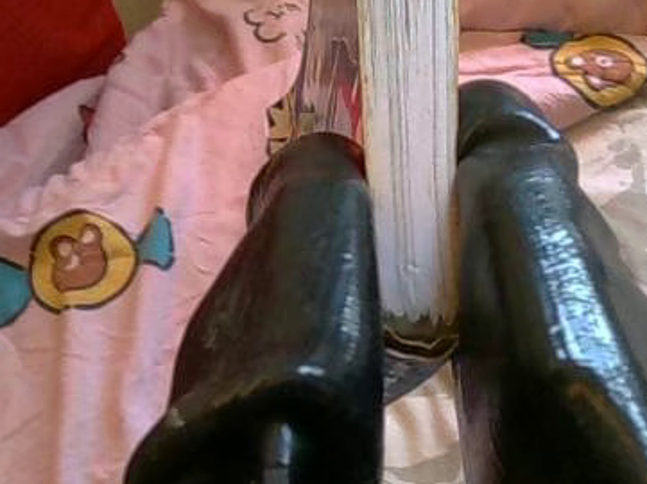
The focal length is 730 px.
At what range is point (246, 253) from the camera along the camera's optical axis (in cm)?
7.3

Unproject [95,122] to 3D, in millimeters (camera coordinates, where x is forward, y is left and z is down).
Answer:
(620, 192, -100)

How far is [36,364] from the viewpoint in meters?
0.45

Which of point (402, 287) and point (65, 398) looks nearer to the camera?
point (402, 287)

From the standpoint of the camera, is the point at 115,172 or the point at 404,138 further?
the point at 115,172

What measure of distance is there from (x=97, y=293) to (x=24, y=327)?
51 mm

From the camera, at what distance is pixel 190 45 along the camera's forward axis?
2.304 feet

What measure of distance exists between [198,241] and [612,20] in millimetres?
351

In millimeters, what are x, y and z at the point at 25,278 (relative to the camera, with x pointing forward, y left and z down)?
(481, 194, 24)

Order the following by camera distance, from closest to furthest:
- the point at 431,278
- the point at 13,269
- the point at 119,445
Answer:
the point at 431,278, the point at 119,445, the point at 13,269

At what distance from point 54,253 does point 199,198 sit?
0.10 m

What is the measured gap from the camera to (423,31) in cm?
7.7

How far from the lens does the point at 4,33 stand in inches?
24.87

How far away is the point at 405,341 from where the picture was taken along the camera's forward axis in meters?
0.08

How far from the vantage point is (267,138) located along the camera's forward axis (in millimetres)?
515

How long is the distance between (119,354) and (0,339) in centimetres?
8.4

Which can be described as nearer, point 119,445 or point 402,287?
point 402,287

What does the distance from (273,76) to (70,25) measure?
0.26 metres

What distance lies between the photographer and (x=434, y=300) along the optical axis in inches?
3.00

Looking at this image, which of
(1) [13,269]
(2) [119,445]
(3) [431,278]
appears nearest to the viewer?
(3) [431,278]

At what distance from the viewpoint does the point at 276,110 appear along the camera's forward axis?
0.53 meters

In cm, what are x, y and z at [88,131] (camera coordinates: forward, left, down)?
(61.9, 19.8, -9.3)

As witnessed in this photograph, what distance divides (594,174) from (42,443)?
391 mm
